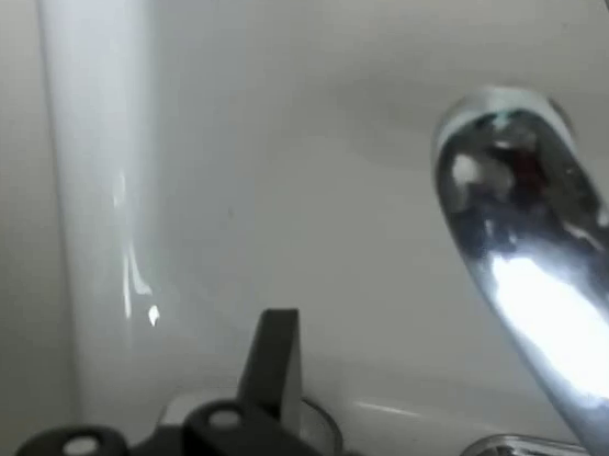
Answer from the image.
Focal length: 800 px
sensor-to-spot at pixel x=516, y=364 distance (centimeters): 34.7
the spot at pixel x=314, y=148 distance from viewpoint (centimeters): 47.1
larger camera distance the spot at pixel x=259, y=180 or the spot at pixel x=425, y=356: spot at pixel x=259, y=180
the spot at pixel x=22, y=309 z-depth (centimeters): 39.4
